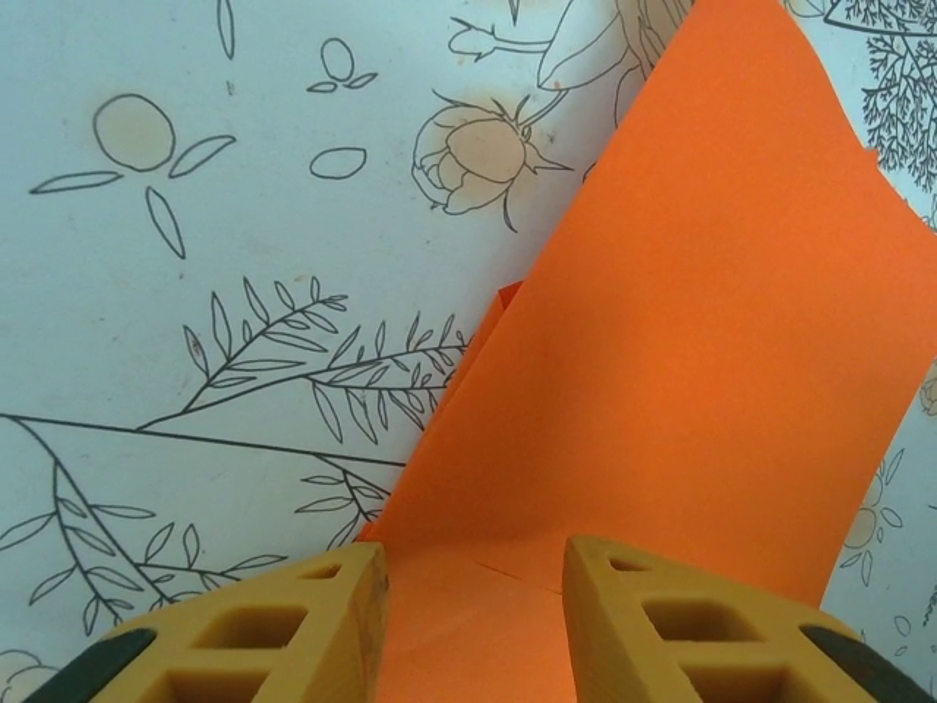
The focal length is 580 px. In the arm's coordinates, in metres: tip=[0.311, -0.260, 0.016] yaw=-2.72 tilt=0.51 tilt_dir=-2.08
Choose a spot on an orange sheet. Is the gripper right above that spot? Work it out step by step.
Orange sheet: at (688, 391)
Where the gripper would land: (464, 556)
Offset right in the image ~ 0.046 m
Offset up in the image ~ 0.024 m
Image right, in the arm's axes = (cos(yaw), sin(yaw)) = (cos(-2.72), sin(-2.72)) = (-0.912, -0.409)
Image up, in the arm's axes = (-sin(yaw), cos(yaw)) = (0.409, -0.912)
Move = offset right * image right + offset up * image up = 0.046 * (-0.912, -0.409) + 0.024 * (0.409, -0.912) = (-0.032, -0.041) m
New position = tip + move = (0.311, -0.260) + (-0.032, -0.041) = (0.279, -0.301) m
Length of the move = sqrt((-0.032)**2 + (-0.041)**2) = 0.052 m
Lined up (within 0.02 m)? 0.052 >= 0.02, so no
